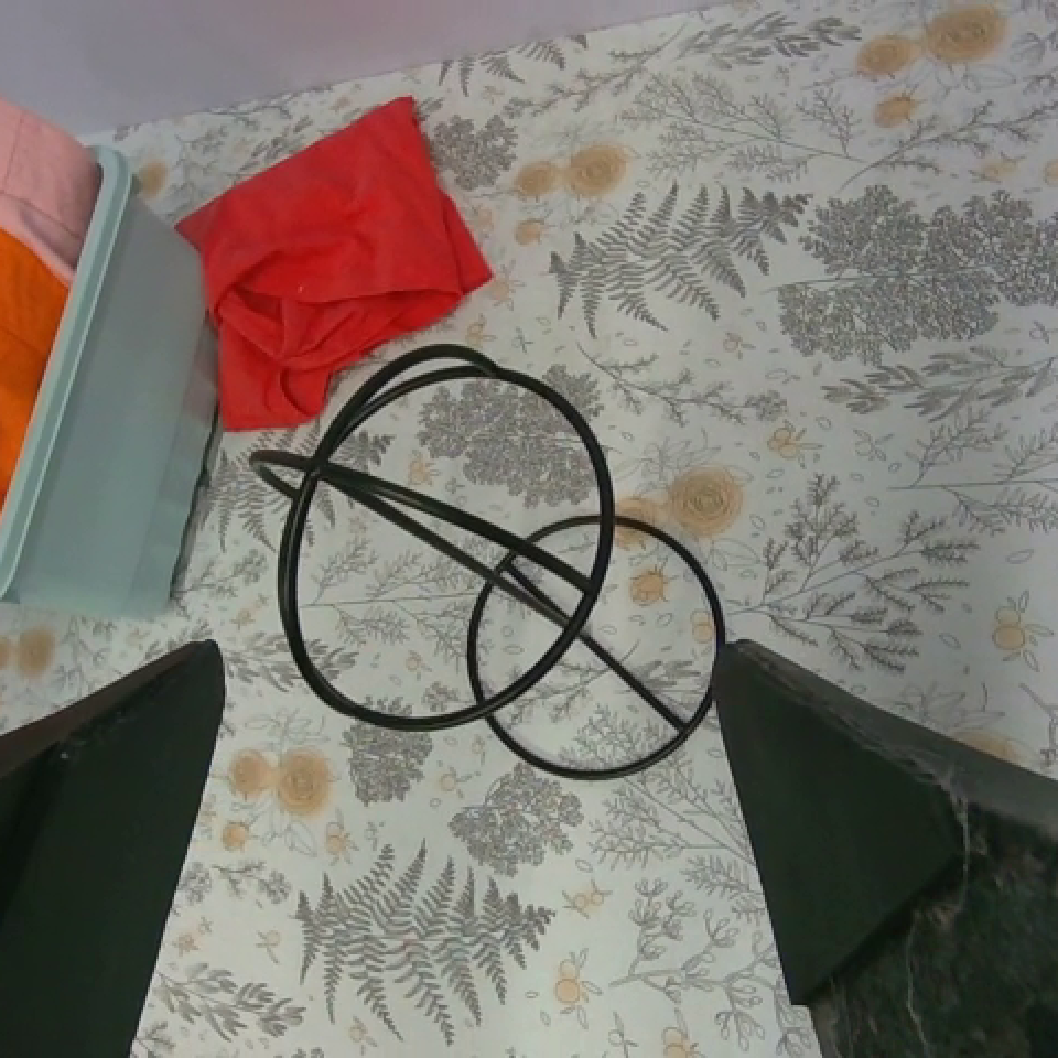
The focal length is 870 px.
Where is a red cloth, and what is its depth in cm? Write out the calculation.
Location: (340, 252)
Edge pixels: (219, 331), (453, 203)
Size in pixels = √((453 − 219)² + (331 − 203)²) = 267 px
Actual size ≈ 18.1 cm
Depth = focal length × actual size ÷ size in pixels = 870 × 18.1 ÷ 267 = 59.0 cm
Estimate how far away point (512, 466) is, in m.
0.52
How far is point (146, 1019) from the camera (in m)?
0.53
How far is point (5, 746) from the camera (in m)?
0.10
